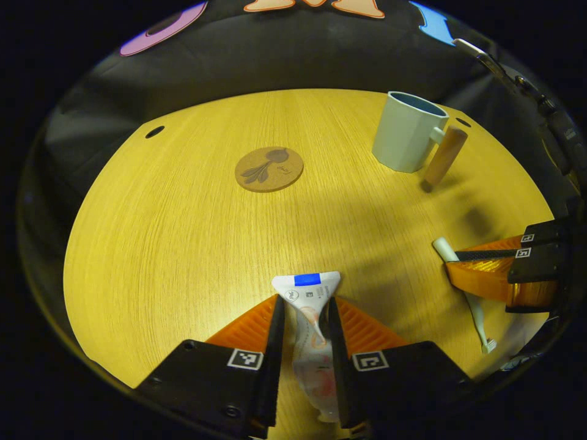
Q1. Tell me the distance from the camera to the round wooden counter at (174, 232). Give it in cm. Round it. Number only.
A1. 19

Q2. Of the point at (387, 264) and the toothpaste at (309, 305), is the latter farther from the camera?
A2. no

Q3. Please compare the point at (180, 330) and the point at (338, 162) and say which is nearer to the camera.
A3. point at (180, 330)

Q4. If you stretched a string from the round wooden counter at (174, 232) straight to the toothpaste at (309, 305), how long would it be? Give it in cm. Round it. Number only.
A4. 17

